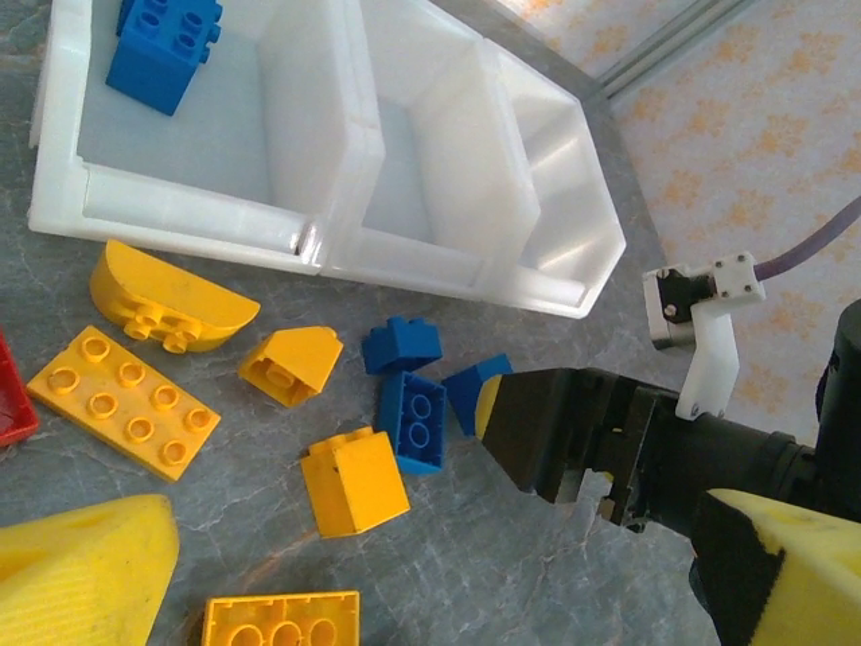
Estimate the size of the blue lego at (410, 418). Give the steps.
Real size ≈ 5.2 cm
Edges: (410, 373), (410, 473)
Size in pixels = 473 − 373 = 100 px
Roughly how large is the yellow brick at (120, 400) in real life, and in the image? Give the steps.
Real size ≈ 6.3 cm
Edges: (57, 357), (196, 452)
Size in pixels = √((196 − 57)² + (452 − 357)²) = 168 px
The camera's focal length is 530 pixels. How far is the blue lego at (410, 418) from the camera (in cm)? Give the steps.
Distance from the camera = focal length × real size / size in pixels = 530 × 5.2 / 100 = 27.6 cm
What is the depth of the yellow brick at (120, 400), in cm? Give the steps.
Distance from the camera = focal length × real size / size in pixels = 530 × 6.3 / 168 = 19.9 cm
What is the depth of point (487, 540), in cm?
31.2
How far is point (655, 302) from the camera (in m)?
0.252
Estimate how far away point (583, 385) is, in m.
0.232
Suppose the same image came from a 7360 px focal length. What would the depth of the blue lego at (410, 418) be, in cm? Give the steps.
Distance from the camera = focal length × real size / size in pixels = 7360 × 5.2 / 100 = 382.7 cm
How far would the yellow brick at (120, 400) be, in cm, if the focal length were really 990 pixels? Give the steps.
Distance from the camera = focal length × real size / size in pixels = 990 × 6.3 / 168 = 37.1 cm
